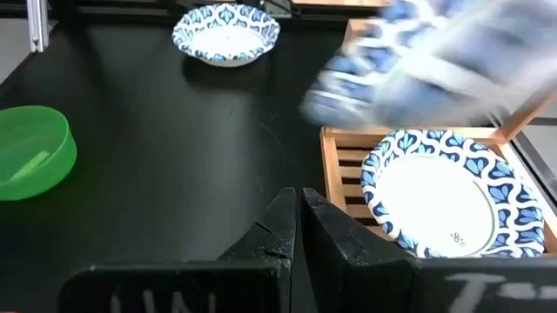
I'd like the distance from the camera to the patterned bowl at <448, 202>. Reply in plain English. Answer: It's 33.1 centimeters away.
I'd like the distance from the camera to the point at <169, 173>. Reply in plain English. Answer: It's 35.6 centimeters away.
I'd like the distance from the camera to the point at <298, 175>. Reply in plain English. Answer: It's 36.1 centimeters away.
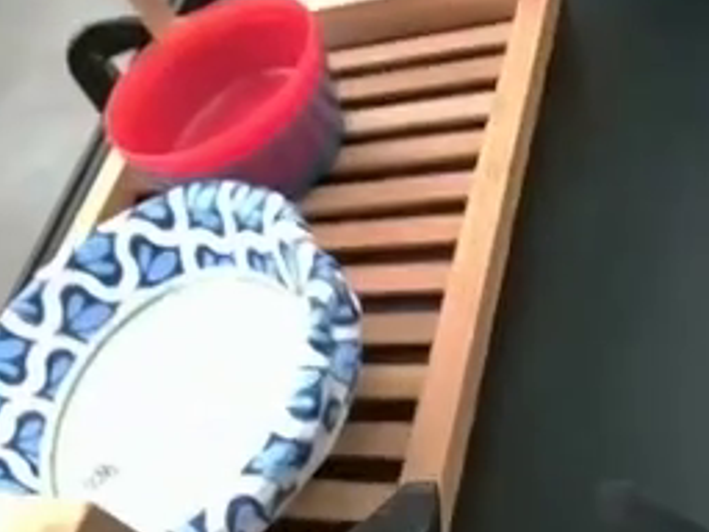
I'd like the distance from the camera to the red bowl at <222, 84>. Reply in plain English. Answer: It's 52.1 centimeters away.
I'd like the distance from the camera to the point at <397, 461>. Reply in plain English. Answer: It's 35.1 centimeters away.
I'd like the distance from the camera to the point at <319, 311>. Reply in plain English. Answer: It's 32.9 centimeters away.
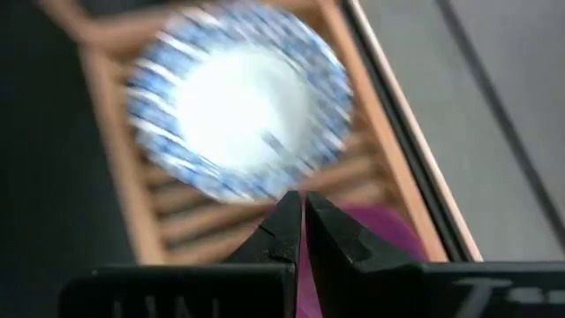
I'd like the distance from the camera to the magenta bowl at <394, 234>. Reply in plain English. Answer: It's 22.8 centimeters away.
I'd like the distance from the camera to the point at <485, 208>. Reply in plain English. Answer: It's 123.6 centimeters away.
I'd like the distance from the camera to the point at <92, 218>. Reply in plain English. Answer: It's 25.4 centimeters away.
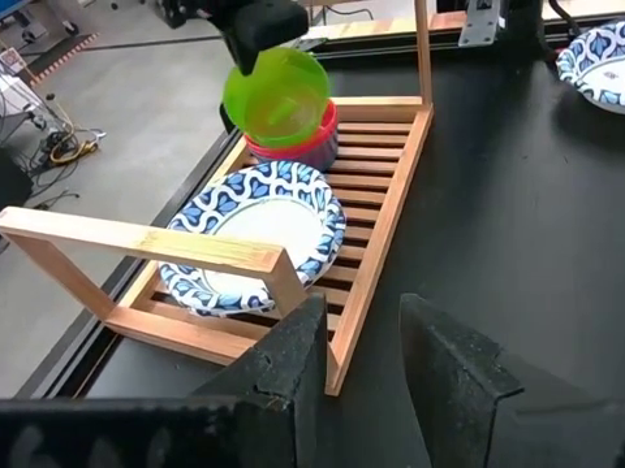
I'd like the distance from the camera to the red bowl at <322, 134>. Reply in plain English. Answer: It's 49.0 centimeters away.
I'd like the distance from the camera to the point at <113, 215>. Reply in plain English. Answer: It's 215.8 centimeters away.
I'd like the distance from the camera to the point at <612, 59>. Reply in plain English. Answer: It's 52.1 centimeters away.
